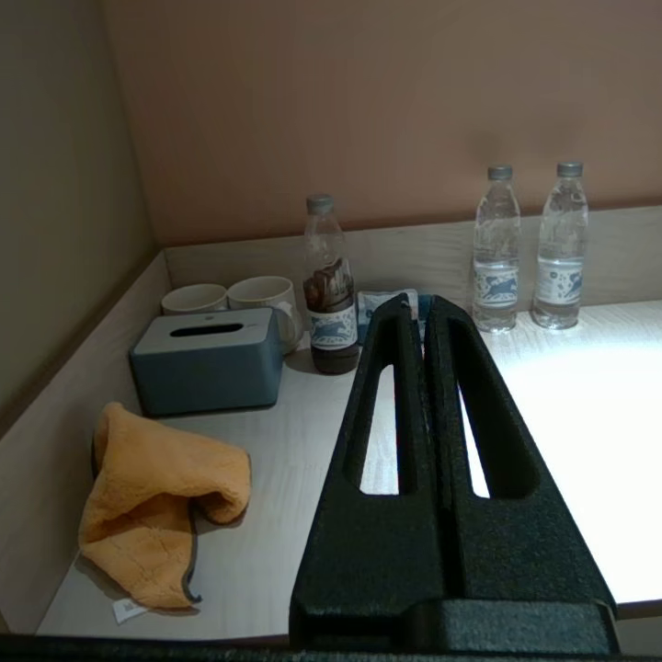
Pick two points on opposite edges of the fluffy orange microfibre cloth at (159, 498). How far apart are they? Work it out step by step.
Real size ≈ 15.1 cm
Endpoints: (126, 589), (185, 431)
Size in pixels = √((185 - 126)² + (589 - 431)²) = 169 px
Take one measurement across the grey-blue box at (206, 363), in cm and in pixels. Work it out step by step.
Real size ≈ 12.4 cm
Endpoints: (201, 314), (211, 410)
Size in pixels = √((211 - 201)² + (410 - 314)²) = 97 px
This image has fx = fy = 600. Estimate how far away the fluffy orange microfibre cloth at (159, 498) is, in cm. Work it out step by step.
Distance from the camera = focal length · real size / size in pixels = 600 · 15.1 / 169 = 53.6 cm
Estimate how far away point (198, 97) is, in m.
0.768
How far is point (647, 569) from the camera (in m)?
0.478
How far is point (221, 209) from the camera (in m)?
0.843
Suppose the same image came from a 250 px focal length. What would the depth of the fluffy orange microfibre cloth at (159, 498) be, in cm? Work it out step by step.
Distance from the camera = focal length · real size / size in pixels = 250 · 15.1 / 169 = 22.3 cm
